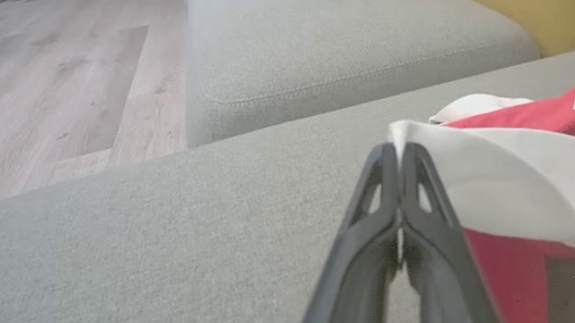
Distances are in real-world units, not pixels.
From the point at [129, 22] to the point at [168, 85] it is 1.00 meters.
As far as I can tell, the point at [129, 22] is 2.39 meters from the camera.
As for the point at [173, 319] and the point at [168, 85], the farther away is the point at [168, 85].
